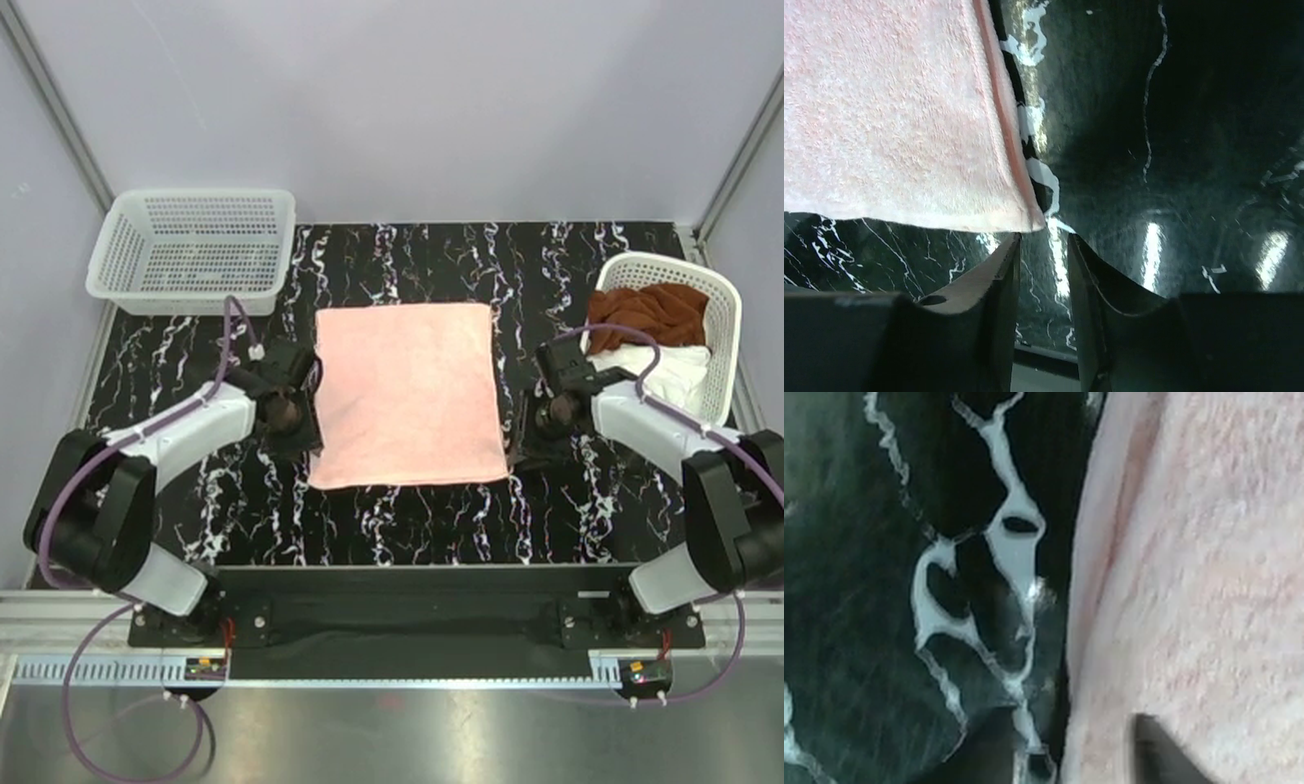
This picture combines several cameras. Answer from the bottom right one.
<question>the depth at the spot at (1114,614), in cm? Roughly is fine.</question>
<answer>The spot at (1114,614) sits about 16 centimetres away.</answer>
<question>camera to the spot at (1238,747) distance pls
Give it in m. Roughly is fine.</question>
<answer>It's roughly 0.17 metres from the lens.</answer>
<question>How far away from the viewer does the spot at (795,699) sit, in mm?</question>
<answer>Roughly 160 millimetres from the viewpoint.</answer>
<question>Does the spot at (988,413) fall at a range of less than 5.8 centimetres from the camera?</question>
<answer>no</answer>
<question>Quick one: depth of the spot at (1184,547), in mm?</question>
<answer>Around 150 millimetres.</answer>
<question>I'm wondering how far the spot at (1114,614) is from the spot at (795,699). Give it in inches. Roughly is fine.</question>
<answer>3 inches or so.</answer>
